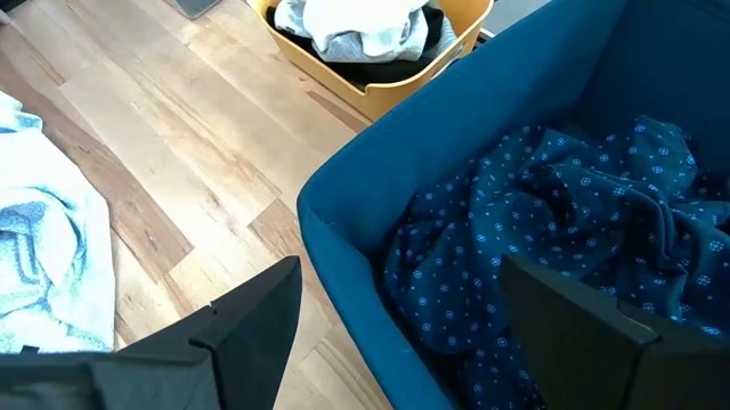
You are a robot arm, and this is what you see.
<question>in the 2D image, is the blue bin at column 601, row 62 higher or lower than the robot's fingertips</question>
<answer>Higher.</answer>
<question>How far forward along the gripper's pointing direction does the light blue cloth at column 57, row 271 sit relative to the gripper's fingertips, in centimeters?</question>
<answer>13.9 centimeters.</answer>
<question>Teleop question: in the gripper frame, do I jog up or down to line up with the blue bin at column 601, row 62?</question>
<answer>Up.</answer>
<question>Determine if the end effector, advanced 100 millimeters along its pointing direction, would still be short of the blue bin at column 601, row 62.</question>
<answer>Yes.</answer>
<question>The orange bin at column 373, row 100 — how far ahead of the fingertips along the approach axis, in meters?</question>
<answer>0.231 meters.</answer>
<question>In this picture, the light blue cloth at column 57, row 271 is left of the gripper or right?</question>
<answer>Left.</answer>
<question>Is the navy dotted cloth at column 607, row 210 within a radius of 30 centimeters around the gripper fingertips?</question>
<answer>Yes.</answer>
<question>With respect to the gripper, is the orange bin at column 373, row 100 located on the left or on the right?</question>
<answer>Left.</answer>
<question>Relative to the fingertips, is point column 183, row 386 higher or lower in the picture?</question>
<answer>Lower.</answer>
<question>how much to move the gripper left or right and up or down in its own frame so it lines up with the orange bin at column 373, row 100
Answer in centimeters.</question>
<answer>1.1 centimeters to the left, 3.0 centimeters up.</answer>
